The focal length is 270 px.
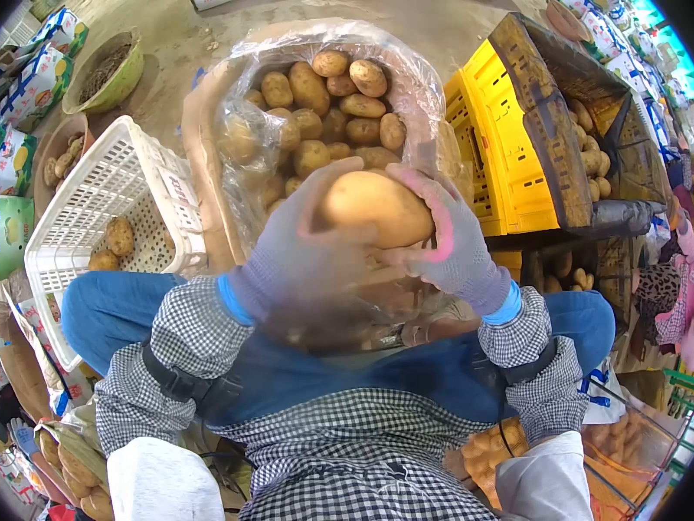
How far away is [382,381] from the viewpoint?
38.0cm

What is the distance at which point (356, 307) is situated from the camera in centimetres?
39.6

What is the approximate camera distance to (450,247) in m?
0.231

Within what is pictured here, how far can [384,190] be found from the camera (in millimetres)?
220

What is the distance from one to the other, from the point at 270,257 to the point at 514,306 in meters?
0.245

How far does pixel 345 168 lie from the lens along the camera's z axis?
9.00 inches

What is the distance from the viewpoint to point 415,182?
0.224 meters

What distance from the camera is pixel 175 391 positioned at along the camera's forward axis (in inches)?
7.66

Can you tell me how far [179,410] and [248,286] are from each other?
0.155 metres

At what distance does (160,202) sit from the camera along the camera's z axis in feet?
1.127

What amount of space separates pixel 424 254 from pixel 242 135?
36.6 cm

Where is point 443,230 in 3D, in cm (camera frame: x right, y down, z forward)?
(8.7, -2.7, 22.9)

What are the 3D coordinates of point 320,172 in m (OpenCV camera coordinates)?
(-0.023, -0.077, 0.224)

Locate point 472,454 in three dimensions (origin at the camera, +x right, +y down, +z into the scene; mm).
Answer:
(416, 623, 621)

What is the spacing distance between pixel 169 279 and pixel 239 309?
6.41 inches

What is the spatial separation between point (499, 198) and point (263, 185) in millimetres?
470

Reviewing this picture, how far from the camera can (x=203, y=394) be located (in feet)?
0.759
